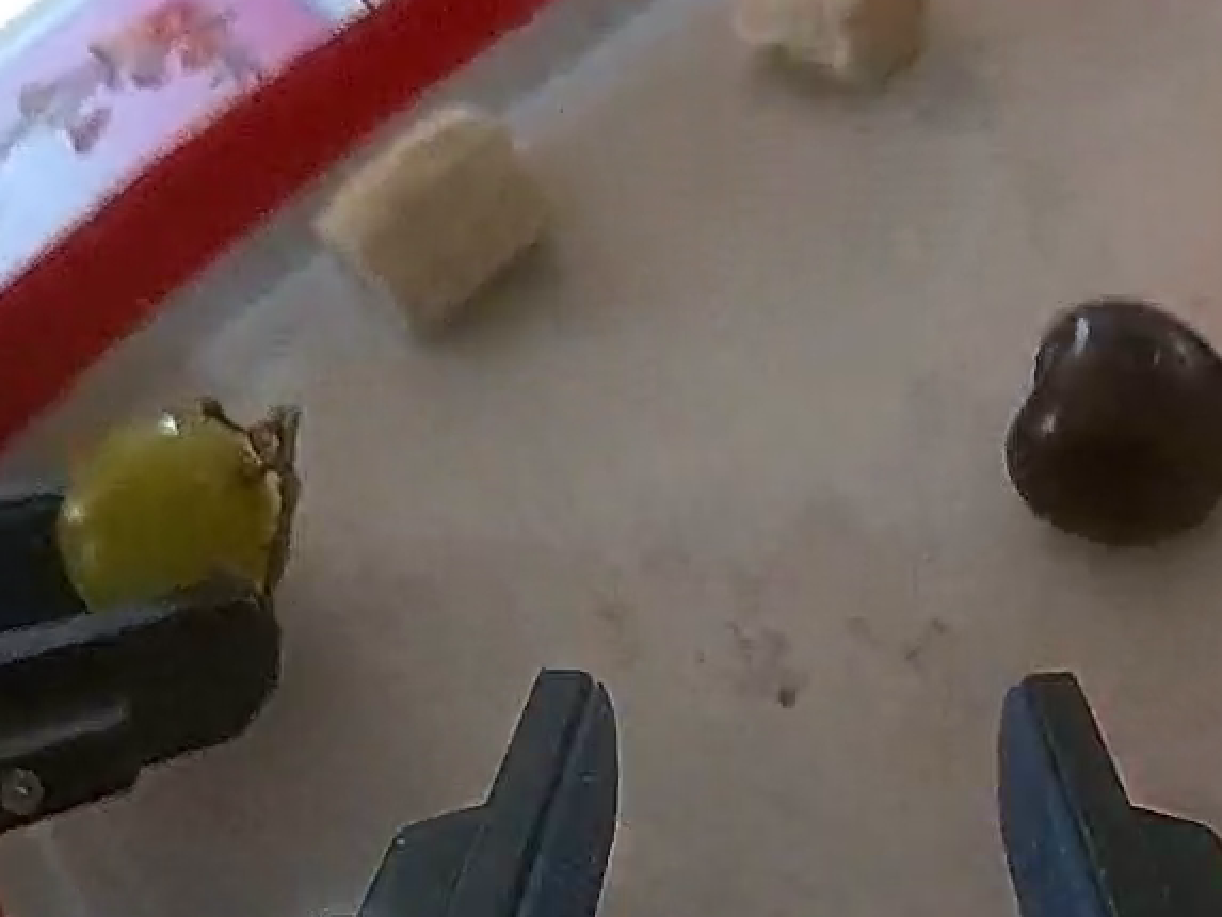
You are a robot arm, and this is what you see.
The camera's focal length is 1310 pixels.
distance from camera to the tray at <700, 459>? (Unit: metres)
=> Close to 0.165 metres.
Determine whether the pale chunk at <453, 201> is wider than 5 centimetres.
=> no
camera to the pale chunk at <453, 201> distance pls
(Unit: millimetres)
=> About 173 millimetres.
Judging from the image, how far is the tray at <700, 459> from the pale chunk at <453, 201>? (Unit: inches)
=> That's roughly 1.9 inches.
